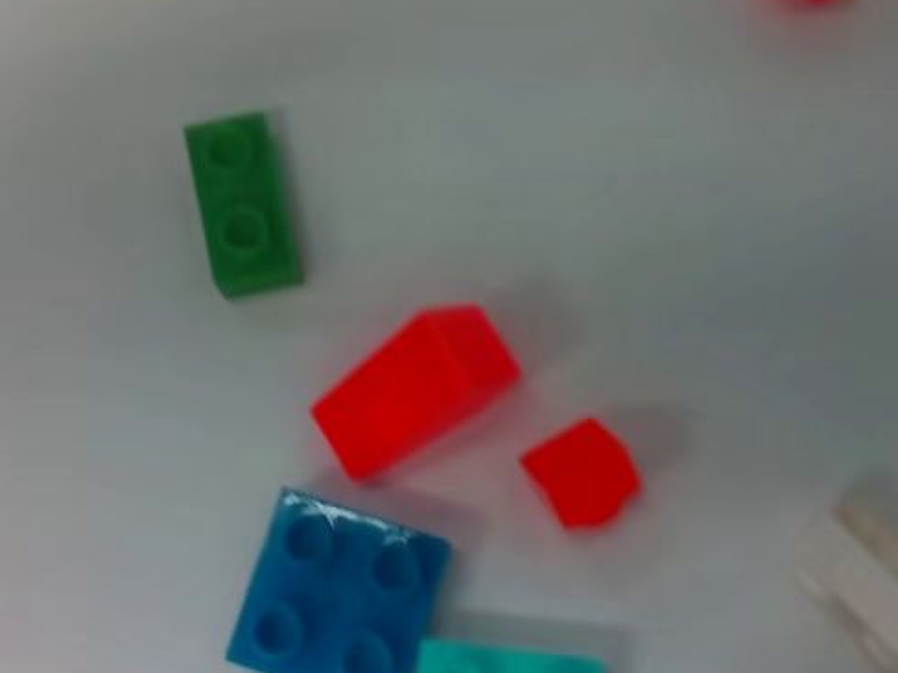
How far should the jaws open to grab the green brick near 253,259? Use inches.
Something like 0.6 inches.

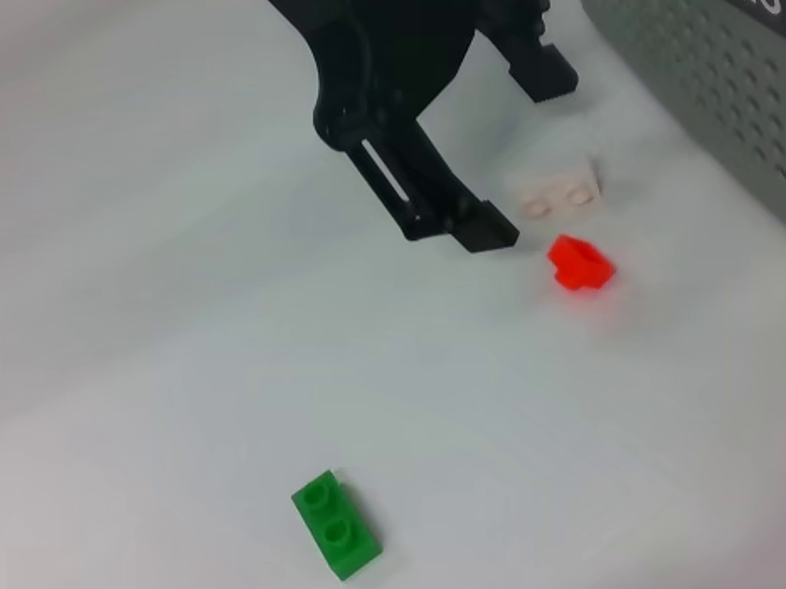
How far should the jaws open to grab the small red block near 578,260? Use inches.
Something like 0.8 inches.

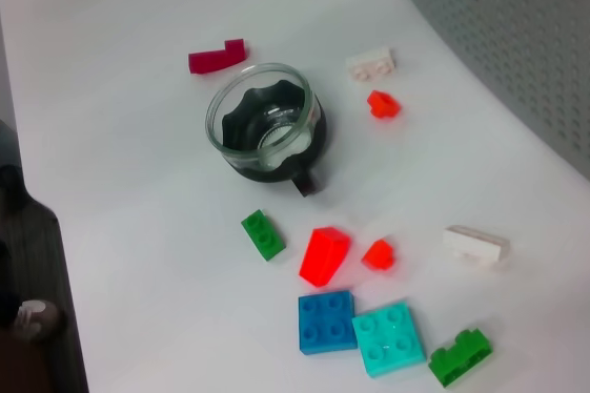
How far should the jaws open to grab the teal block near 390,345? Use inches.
Something like 1.2 inches.

